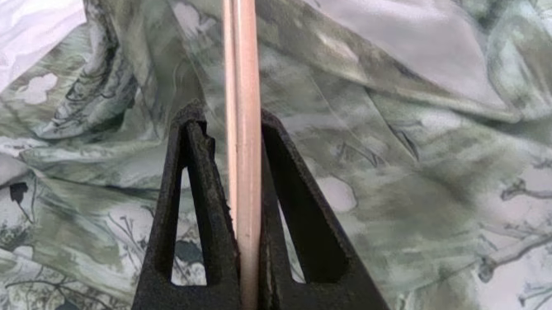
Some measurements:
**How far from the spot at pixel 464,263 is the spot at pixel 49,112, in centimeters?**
Approximately 28.2 cm

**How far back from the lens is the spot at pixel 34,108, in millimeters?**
Approximately 373 mm

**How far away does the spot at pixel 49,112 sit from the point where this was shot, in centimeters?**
Approximately 36.0 cm

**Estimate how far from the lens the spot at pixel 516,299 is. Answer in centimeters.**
Approximately 24.7 cm

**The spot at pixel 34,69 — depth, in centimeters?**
Approximately 45.2 cm

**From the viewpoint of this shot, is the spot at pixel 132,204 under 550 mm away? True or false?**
True

